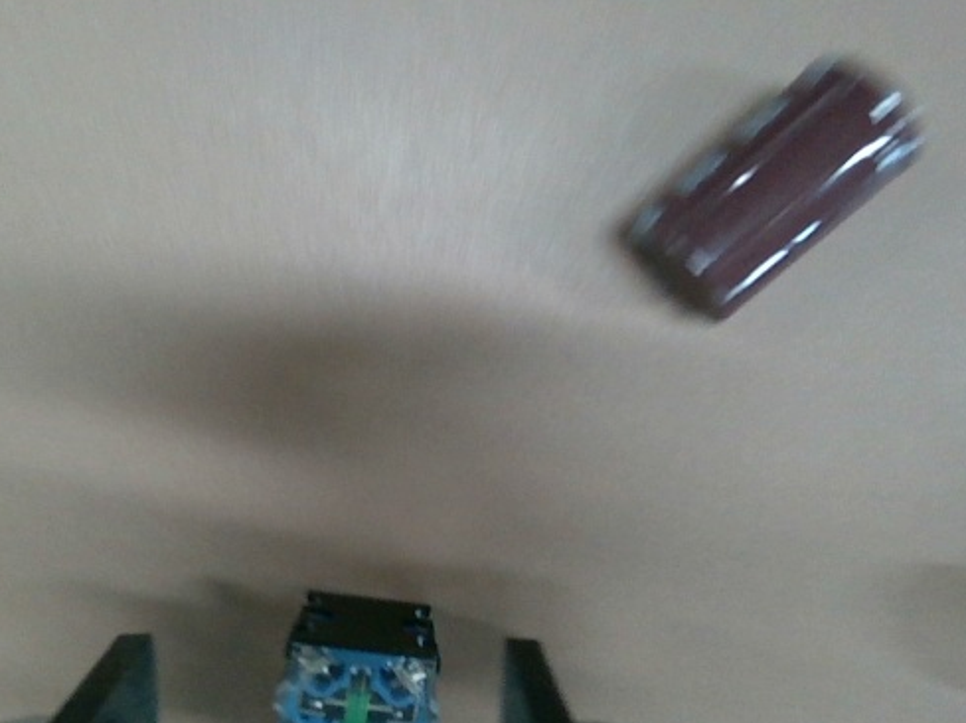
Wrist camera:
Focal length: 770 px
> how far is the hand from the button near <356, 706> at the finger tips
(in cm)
1.2 centimeters
